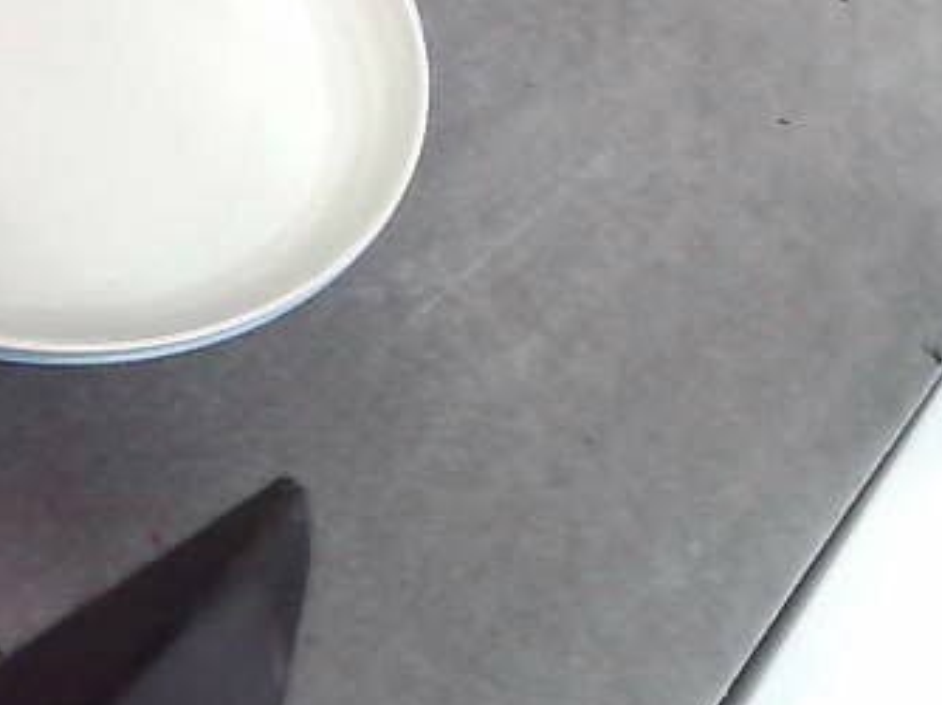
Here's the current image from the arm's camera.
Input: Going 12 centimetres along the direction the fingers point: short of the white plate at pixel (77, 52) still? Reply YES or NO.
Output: YES
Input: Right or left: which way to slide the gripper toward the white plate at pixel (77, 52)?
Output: Pretty sure it's left.
